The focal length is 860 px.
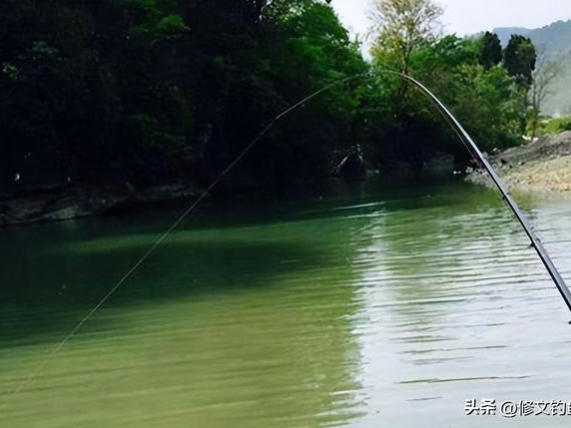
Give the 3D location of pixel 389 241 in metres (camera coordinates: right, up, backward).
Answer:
(1.67, -0.45, -13.72)

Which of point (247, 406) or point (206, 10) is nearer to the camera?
point (247, 406)

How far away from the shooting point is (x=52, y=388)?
6464mm

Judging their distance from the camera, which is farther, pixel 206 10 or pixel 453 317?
pixel 206 10

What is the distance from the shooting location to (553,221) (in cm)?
1426

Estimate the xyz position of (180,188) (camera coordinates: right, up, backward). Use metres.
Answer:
(-3.99, 0.98, -32.42)

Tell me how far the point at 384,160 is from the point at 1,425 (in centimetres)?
4131

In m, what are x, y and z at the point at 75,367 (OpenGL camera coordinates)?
(-1.73, -1.26, -7.02)

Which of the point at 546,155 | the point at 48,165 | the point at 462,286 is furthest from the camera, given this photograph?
the point at 546,155

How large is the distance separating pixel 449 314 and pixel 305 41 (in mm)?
33025

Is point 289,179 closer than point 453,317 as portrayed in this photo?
No

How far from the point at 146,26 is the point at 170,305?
77.5ft

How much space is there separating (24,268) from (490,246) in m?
7.70

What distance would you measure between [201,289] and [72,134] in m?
19.5

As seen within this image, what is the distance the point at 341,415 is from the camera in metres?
5.27

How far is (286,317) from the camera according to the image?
27.1 ft

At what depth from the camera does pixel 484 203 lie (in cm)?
1962

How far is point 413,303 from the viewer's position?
27.6 ft

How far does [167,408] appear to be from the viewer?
5702 mm

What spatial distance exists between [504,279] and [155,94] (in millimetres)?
24051

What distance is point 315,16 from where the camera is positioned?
41239 millimetres

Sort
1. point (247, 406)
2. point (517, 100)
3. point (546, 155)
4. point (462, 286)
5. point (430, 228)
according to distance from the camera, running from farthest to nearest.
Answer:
point (517, 100)
point (546, 155)
point (430, 228)
point (462, 286)
point (247, 406)

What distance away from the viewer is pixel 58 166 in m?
27.8
